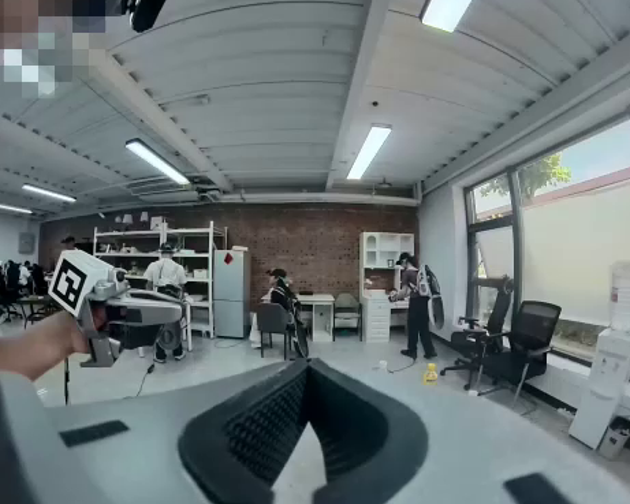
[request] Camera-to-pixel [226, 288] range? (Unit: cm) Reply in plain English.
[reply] I'd say 326 centimeters.
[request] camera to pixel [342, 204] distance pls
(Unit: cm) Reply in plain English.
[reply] That's 408 centimeters.
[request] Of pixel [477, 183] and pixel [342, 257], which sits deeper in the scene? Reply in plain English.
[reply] Pixel [342, 257], I'd say.
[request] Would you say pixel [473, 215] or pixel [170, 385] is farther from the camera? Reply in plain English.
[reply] Pixel [473, 215] sits farther back.
